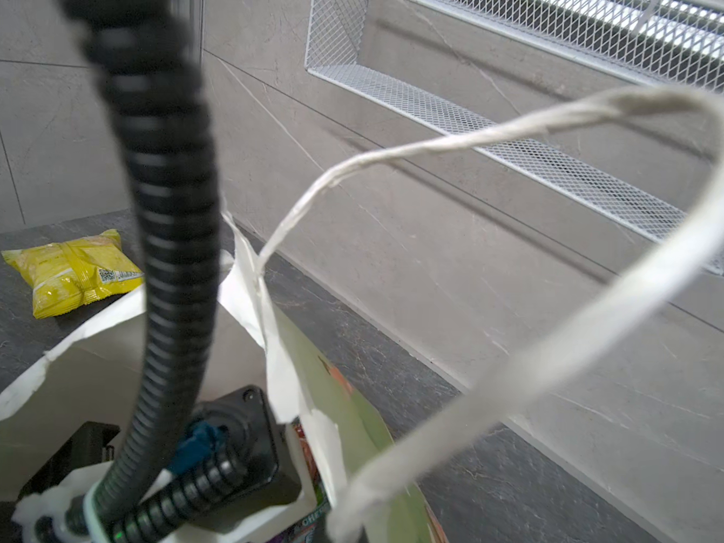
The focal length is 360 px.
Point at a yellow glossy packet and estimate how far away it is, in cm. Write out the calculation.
Location: (75, 272)
Endpoints: (67, 242), (80, 305)
Apparent size = √((80 - 67)² + (305 - 242)²) = 64 px
Actual size ≈ 8.1 cm
Depth = focal length × actual size / apparent size = 360 × 8.1 / 64 = 45.6 cm
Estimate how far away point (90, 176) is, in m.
0.629
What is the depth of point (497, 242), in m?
0.463
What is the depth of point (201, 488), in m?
0.091
